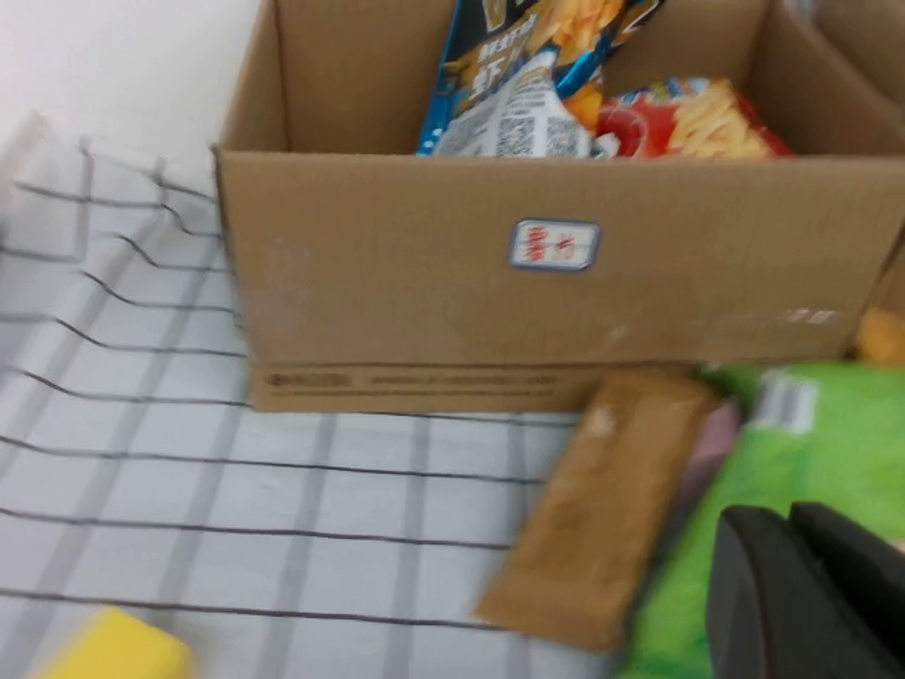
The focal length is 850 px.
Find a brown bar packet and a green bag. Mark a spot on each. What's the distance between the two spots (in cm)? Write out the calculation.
Brown bar packet: at (567, 583), depth ≈ 34.4 cm
Green bag: at (825, 434), depth ≈ 34.4 cm
Difference in the image plane ≈ 11.9 cm
Depth difference = 34.4 - 34.4 = 0.0 cm
Straight-line distance = sqrt(difference in the image plane^2 + depth difference^2) = sqrt(11.9^2 + 0.0^2) = 11.9 cm
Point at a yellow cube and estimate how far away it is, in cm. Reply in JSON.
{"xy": [120, 647], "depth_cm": 29.8}
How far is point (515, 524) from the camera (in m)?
0.390
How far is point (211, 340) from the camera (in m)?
0.466
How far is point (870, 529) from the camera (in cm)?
31.4
